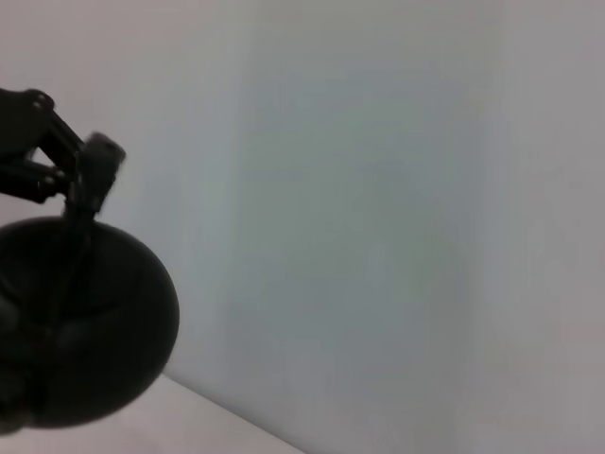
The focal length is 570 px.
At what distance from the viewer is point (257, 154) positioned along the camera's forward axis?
0.55 meters

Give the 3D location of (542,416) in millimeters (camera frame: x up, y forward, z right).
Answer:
(-128, 393, 159)

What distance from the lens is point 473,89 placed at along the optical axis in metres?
0.41

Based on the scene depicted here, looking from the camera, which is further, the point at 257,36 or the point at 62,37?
the point at 62,37

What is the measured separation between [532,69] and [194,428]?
1.394ft

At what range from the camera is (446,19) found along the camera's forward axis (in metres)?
0.42

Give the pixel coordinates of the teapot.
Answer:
[90, 326]

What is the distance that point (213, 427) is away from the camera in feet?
1.81

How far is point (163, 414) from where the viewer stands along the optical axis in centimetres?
57.1

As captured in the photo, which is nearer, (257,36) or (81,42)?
(257,36)

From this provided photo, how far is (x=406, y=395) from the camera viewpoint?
0.46 m

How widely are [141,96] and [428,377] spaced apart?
448 millimetres

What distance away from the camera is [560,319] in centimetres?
38.2

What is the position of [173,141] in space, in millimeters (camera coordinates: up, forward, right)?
(95, 630, -149)

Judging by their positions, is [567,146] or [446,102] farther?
[446,102]

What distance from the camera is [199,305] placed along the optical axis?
2.029 ft

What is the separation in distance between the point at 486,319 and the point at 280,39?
301 mm

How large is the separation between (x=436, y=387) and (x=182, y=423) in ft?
0.84
